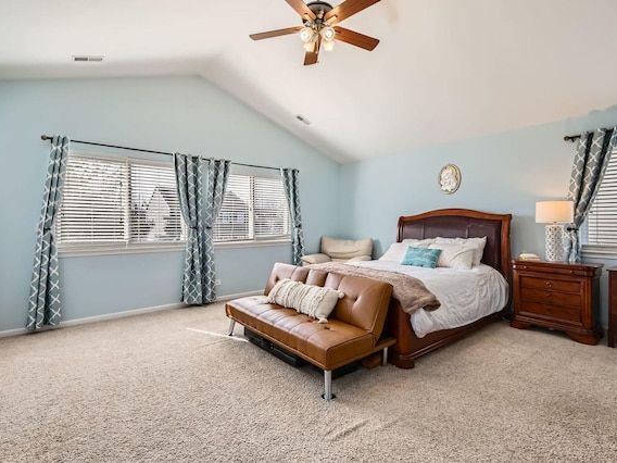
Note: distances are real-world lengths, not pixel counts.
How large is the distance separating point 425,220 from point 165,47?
4.22 m

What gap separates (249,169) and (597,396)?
500 cm

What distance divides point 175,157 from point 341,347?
3.71 meters

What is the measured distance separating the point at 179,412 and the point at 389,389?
1.48 metres

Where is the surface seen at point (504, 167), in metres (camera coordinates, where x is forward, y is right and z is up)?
(4.50, 2.65, 0.86)

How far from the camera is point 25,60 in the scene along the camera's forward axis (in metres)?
3.37

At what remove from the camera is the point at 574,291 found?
3491 mm

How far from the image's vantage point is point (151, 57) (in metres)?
4.06

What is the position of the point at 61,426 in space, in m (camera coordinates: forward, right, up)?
(2.06, -1.52, -1.20)

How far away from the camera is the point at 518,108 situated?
4.00 metres

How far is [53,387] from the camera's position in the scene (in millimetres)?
2561

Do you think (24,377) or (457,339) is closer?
(24,377)

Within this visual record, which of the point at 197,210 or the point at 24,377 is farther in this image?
the point at 197,210

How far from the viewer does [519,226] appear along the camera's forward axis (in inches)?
172

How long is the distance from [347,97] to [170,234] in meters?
3.19

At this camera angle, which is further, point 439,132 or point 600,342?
point 439,132

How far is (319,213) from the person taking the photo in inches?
259

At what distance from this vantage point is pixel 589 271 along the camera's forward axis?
3.38m

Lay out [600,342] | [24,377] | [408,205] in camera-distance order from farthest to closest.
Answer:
[408,205], [600,342], [24,377]

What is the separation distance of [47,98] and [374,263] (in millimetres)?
4479

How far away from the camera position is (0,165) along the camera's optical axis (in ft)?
12.1

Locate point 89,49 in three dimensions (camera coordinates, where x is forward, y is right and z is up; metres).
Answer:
(3.49, -2.28, 1.90)

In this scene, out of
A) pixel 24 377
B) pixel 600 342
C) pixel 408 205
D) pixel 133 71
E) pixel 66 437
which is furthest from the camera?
pixel 408 205
